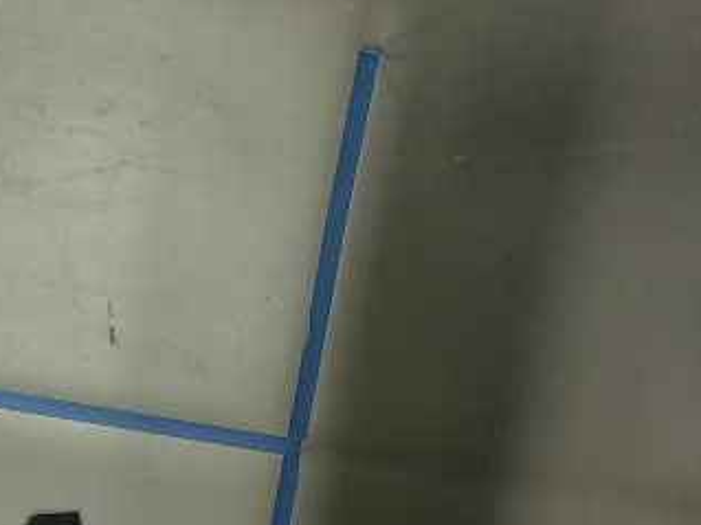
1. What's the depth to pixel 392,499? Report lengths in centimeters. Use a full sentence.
Pixel 392,499 is at a depth of 53.8 cm.
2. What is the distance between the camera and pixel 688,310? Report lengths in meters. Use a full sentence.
The depth of pixel 688,310 is 0.514 m.
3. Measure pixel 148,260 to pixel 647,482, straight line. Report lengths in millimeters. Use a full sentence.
As the crow flies, pixel 148,260 to pixel 647,482 is 279 mm.
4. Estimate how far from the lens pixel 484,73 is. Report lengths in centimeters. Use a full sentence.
Pixel 484,73 has a depth from the camera of 48.1 cm.
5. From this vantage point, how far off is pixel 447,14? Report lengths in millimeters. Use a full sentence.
Pixel 447,14 appears at a camera distance of 473 mm.
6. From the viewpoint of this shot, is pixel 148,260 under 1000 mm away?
yes
